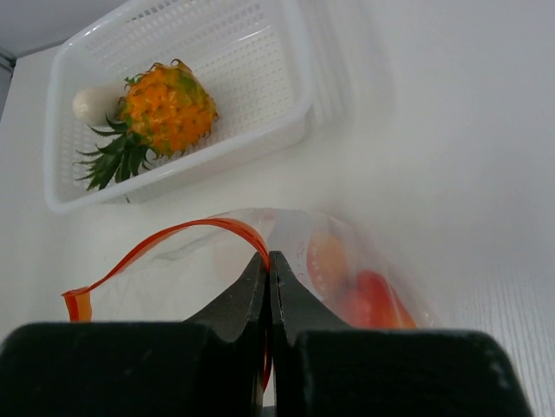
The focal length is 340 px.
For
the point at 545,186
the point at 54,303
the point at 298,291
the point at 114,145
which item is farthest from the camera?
the point at 54,303

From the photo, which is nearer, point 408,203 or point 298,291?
point 298,291

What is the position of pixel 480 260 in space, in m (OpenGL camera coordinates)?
(0.188, -0.045, -0.311)

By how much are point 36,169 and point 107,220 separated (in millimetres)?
215

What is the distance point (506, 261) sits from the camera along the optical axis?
30.4 centimetres

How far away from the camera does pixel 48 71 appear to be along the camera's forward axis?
0.661 m

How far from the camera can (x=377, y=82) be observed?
0.395 m

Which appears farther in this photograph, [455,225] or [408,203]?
[408,203]

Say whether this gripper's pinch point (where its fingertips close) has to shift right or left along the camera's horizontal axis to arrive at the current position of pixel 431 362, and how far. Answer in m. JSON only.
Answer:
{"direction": "right", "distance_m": 0.018}

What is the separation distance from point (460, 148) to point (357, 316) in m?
0.199

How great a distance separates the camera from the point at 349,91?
405mm

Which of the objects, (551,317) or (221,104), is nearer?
(551,317)

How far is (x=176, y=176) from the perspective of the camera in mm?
415

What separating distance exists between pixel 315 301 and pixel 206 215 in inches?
14.13

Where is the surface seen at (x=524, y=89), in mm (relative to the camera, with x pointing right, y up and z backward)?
(246, 121, -334)

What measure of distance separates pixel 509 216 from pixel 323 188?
182mm

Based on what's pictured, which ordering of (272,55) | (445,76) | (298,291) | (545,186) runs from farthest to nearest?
(272,55)
(445,76)
(545,186)
(298,291)

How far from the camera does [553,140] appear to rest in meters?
0.314

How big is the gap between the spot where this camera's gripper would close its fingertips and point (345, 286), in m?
0.221

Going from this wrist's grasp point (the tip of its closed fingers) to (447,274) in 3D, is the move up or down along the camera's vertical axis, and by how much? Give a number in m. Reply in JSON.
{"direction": "down", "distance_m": 0.040}

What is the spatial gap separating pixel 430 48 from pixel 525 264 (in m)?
0.251

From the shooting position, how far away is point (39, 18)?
0.634 m

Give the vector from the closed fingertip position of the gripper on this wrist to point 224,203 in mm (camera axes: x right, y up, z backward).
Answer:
(-63, 30, -281)

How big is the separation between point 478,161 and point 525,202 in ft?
0.185

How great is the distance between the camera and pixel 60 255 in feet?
1.691

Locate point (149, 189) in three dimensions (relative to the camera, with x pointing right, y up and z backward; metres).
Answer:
(-0.163, 0.028, -0.433)

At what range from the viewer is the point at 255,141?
32.4 cm
